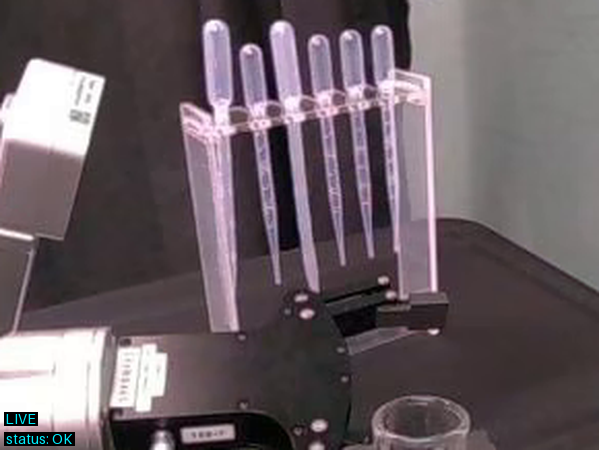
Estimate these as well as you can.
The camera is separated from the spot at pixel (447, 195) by five feet.
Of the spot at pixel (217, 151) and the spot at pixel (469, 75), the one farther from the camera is the spot at pixel (469, 75).
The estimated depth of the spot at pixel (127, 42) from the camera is four feet.
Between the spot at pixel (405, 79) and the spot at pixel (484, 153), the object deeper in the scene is the spot at pixel (484, 153).
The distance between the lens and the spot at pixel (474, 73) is four feet.
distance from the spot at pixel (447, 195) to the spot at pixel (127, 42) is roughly two feet
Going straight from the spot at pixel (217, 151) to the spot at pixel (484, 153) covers three feet.
